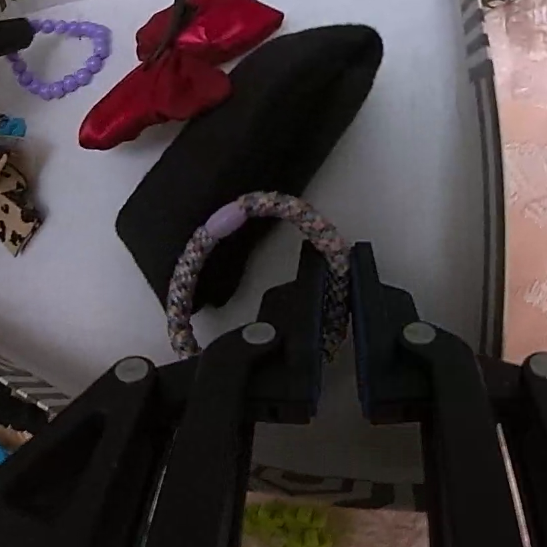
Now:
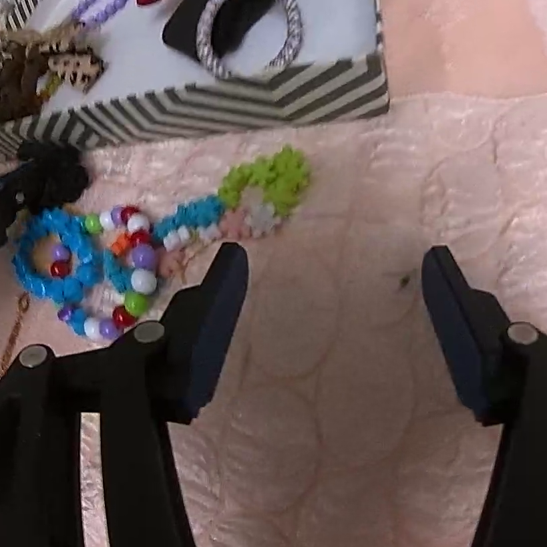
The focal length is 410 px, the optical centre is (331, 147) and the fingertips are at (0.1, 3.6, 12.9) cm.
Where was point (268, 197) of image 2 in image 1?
[272, 538]
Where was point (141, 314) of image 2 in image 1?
out of view
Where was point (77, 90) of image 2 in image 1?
[7, 249]
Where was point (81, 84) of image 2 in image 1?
[11, 245]
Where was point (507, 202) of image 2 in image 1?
out of view
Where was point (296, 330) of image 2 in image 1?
out of view
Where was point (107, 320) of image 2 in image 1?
out of view
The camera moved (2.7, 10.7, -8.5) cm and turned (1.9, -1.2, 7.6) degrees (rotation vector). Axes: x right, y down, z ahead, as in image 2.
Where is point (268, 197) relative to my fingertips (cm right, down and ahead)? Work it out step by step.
In image 1: (272, 538)
Lens distortion: too large to triangulate
Depth ~ 15.8 cm
Right of the camera = (x - centre x) * depth / focal length = (268 - 331) * 15.8 / 410 = -2.4 cm
Down from the camera = (y - centre y) * depth / focal length = (197 - 147) * 15.8 / 410 = 1.9 cm
Offset = (right, down, depth) - fingertips = (-2.4, 1.9, 15.8) - (0.1, 3.6, 12.9) = (-2.5, -1.7, 2.9) cm
Between the fingers? no
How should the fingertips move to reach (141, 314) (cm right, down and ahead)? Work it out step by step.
In image 1: out of view, so can't triangulate
Depth ~ 13.3 cm
Right of the camera ~ -7.1 cm
Down from the camera ~ 6.2 cm
Offset = (right, down, depth) - fingertips = (-7.1, 6.2, 13.3) - (0.1, 3.6, 12.9) = (-7.2, 2.6, 0.4) cm
Between the fingers? no
